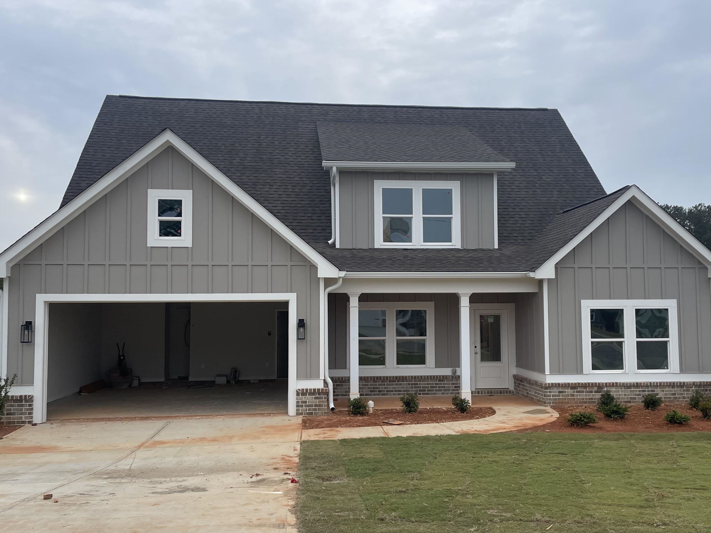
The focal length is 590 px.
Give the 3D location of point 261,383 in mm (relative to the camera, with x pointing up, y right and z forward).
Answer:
(-3504, -2813, 17814)

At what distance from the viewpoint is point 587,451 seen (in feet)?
29.2

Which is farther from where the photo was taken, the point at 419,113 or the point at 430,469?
the point at 419,113

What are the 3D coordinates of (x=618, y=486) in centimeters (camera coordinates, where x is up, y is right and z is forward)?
(-266, 318, 699)

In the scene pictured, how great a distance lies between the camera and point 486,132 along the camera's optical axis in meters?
19.3

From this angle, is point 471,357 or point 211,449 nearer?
point 211,449

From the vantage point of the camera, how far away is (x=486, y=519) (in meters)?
5.84

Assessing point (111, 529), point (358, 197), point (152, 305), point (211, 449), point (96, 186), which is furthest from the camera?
point (152, 305)

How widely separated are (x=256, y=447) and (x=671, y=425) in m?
7.68

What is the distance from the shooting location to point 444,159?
582 inches

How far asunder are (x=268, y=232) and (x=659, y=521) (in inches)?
355

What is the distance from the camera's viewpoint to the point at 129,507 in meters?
6.56

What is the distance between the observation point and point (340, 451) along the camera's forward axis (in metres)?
9.13

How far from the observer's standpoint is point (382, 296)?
15038 mm

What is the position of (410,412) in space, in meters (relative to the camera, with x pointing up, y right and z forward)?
(-3.11, 1.17, 12.53)

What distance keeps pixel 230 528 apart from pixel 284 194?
11.4 m

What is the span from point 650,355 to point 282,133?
12.2 meters

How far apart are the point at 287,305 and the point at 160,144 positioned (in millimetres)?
5166

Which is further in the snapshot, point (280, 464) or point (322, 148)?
point (322, 148)

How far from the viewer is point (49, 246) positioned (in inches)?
481

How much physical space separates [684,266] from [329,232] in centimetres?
852

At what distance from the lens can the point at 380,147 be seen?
1541cm

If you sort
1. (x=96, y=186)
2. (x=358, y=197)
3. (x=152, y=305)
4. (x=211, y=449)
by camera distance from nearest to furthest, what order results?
(x=211, y=449) < (x=96, y=186) < (x=358, y=197) < (x=152, y=305)
